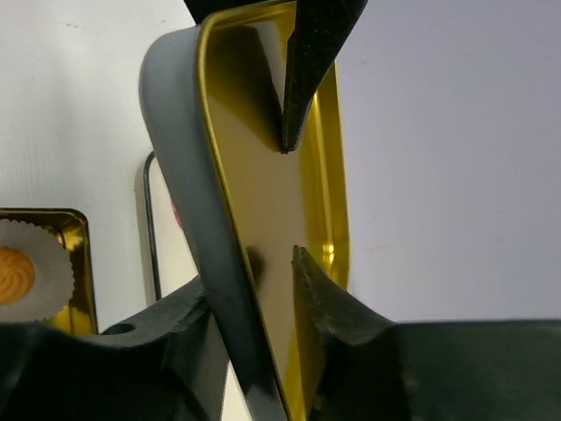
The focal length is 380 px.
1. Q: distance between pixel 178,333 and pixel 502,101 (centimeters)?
About 54.9 cm
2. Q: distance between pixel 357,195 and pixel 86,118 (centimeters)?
About 41.8 cm
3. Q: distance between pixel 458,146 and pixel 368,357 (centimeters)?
About 55.4 cm
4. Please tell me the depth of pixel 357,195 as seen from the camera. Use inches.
About 24.8 in
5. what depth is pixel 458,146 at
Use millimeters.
About 528 mm
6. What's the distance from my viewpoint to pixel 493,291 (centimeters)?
About 49.5 cm
